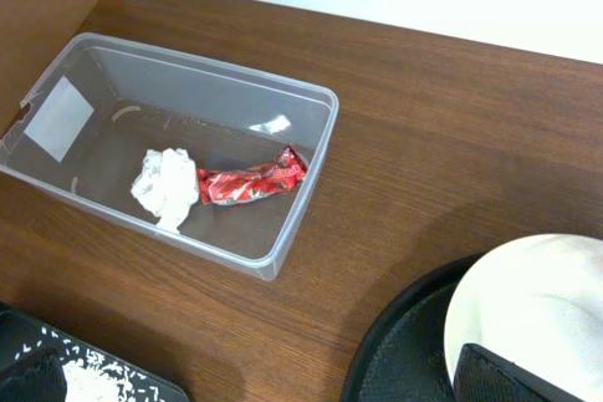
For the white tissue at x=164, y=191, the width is 72 mm.
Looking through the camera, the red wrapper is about 430 mm away.
